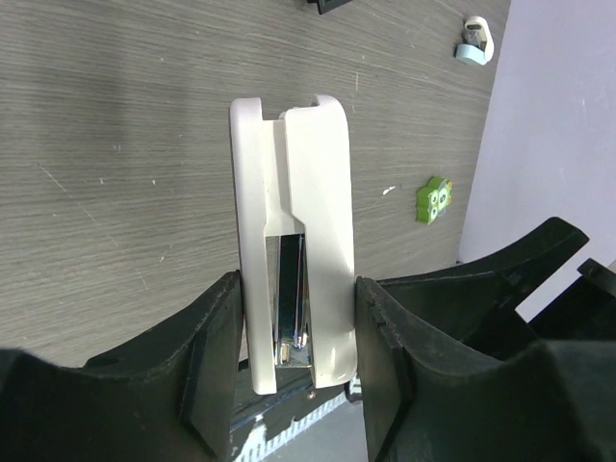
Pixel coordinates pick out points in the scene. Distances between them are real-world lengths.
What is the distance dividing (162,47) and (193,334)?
0.229 m

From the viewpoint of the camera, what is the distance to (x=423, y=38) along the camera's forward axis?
19.21 inches

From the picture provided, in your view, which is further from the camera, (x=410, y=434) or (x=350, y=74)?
(x=350, y=74)

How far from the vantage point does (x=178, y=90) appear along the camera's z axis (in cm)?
27.4

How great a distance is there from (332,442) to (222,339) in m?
0.535

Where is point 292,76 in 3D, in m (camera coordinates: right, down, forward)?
(-0.013, -0.129, 0.346)

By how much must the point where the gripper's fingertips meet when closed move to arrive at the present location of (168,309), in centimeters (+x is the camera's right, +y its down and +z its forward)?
(-10.2, 4.1, 16.4)

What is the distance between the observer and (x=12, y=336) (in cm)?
23.5

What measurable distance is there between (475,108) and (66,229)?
2.000 feet

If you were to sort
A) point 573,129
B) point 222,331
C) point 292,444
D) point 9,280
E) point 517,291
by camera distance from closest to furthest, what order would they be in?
point 222,331, point 517,291, point 9,280, point 292,444, point 573,129

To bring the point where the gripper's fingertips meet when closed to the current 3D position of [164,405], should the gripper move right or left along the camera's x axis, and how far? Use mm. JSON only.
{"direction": "left", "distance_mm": 18}

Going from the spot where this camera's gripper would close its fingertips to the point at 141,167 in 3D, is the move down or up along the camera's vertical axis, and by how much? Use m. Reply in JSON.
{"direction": "up", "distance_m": 0.060}

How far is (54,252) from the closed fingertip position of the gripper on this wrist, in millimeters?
172

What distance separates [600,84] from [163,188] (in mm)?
645

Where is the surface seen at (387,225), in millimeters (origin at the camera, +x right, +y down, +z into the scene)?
(102, -7, 534)

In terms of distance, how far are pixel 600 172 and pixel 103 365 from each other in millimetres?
735

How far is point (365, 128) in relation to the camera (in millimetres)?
444

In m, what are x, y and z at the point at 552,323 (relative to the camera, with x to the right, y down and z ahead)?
(0.113, 0.043, 0.191)

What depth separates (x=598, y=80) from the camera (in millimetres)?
607

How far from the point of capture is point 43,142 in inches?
8.77

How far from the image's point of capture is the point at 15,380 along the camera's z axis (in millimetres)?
36

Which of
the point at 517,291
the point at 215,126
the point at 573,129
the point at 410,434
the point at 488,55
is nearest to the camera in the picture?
the point at 410,434

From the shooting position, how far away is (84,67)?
0.229 m

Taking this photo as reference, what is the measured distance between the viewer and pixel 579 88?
62.3 centimetres

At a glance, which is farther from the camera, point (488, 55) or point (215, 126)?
point (488, 55)

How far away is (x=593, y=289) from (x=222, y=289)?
0.168 meters

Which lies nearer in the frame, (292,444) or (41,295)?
(41,295)
